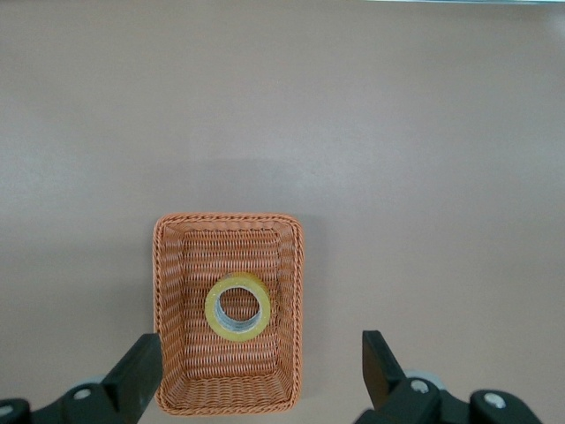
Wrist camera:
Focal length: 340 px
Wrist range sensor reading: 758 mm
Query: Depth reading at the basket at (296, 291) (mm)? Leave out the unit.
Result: 567
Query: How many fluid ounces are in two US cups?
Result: There are 16 US fluid ounces in two US cups.
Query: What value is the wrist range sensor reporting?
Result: The wrist range sensor is reporting 758 mm.
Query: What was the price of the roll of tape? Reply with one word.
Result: Unknown
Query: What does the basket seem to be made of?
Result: Woven wicker or rattan
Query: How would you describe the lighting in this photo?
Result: Soft and fairly even
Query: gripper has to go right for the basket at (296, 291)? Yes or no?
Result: Yes
